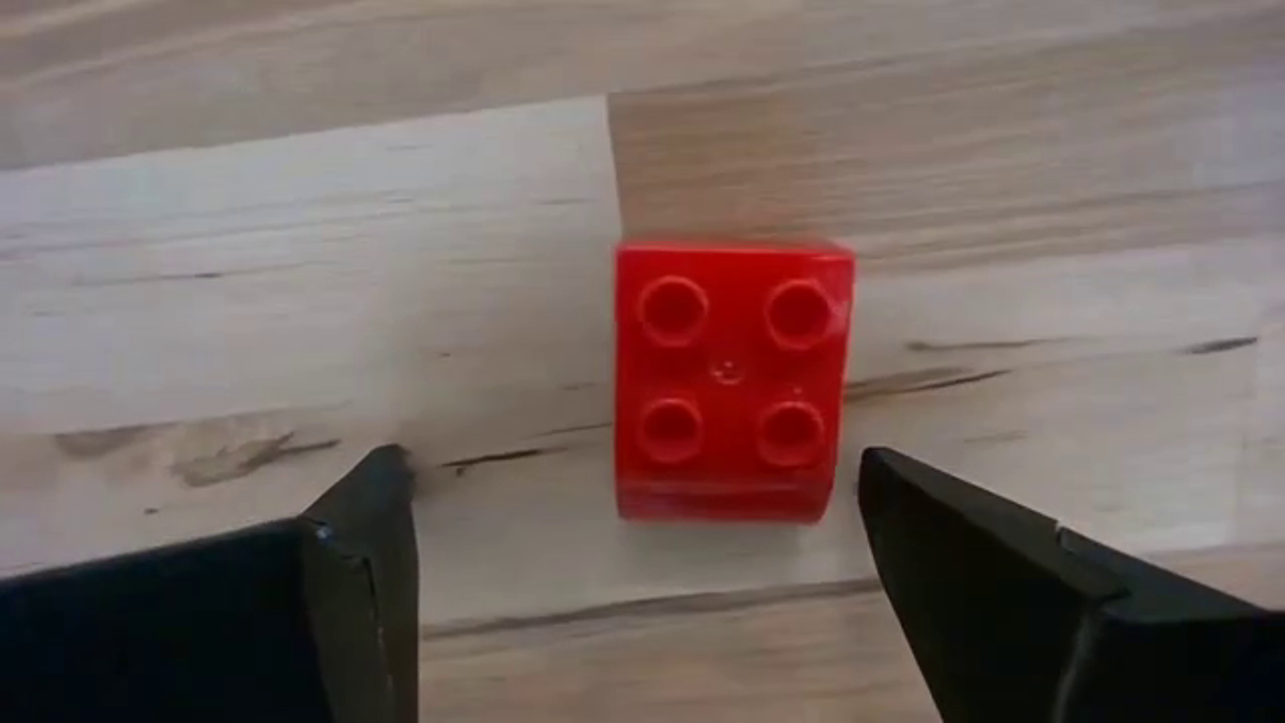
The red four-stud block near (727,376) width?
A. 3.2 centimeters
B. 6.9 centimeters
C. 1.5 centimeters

A

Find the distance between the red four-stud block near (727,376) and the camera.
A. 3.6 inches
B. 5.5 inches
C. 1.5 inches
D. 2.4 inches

A

